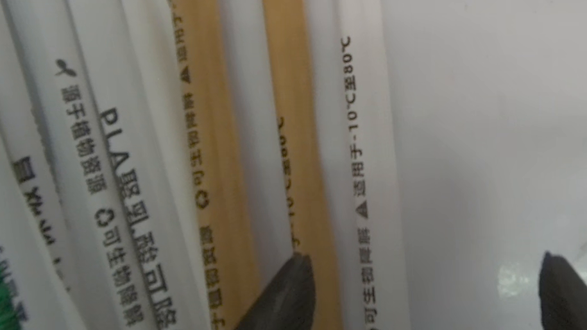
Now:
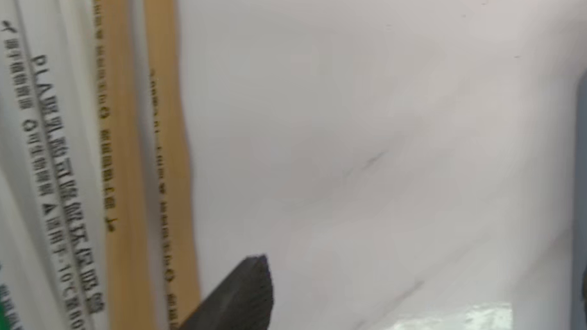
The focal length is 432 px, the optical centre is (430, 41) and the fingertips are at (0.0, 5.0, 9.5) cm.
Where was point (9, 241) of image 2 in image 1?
out of view
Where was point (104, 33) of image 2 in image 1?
[192, 73]
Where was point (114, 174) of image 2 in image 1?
[223, 296]
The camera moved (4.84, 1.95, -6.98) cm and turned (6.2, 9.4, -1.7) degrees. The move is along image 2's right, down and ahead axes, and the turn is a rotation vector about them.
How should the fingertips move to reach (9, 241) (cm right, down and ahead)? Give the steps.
Match in image 1: out of view, so can't triangulate
Depth ≈ 14.3 cm
Right of the camera ≈ -14.0 cm
Down from the camera ≈ 6.2 cm
From the fingertips = (right, down, depth) - fingertips = (-14.0, 6.2, 14.3) - (0.0, 5.0, 9.5) = (-14.0, 1.2, 4.8) cm
Is that point where the fingertips would close? no
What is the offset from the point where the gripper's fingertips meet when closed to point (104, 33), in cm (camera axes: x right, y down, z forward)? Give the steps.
Match in image 1: (192, 73)
Lens distortion: small
Without the rotation = (192, 73) rotated by (-6.2, -9.4, 1.7) degrees = (83, 118)
Parallax in y = 118 - 33 = 85 px
Pixels from centre = 118 - 41 = 77 px
Depth = (focal length × move down - pixels from centre × move ahead) / parallax = (432 × 1.95 - 77 × (-6.98)) / 85 = (842.4 - (-537.46)) / 85 = 1379.86 / 85 = 16.2 cm
Right of the camera = (x - centre x) × depth / focal length = (104 - 430) × 16.2 / 432 = -12.2 cm
Down from the camera = (y - centre y) × depth / focal length = (33 - 41) × 16.2 / 432 = -0.3 cm
From the fingertips = (right, down, depth) - fingertips = (-12.2, -0.3, 16.2) - (0.0, 5.0, 9.5) = (-12.2, -5.3, 6.7) cm
Is that point where the fingertips would close? no
